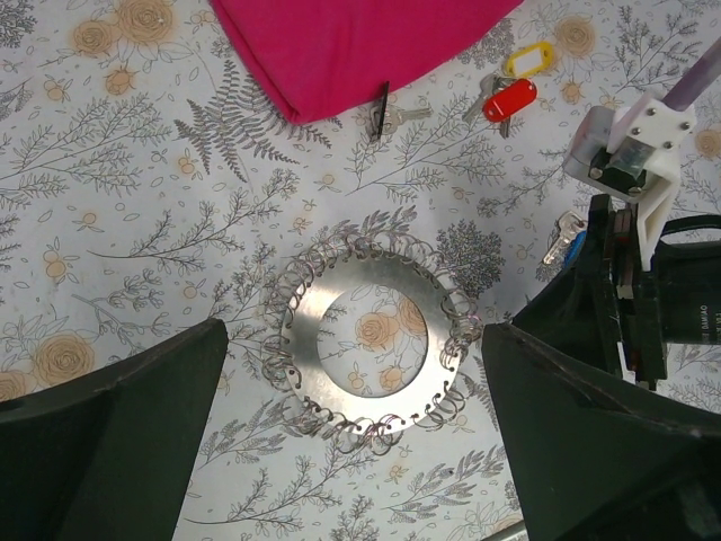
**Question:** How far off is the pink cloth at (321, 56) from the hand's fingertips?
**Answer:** 26.1 centimeters

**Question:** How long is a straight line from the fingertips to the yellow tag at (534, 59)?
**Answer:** 34.3 centimeters

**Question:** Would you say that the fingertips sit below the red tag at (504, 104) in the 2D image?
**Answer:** yes

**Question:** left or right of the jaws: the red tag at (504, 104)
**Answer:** right

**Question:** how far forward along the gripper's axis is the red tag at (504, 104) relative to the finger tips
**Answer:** 26.4 centimeters

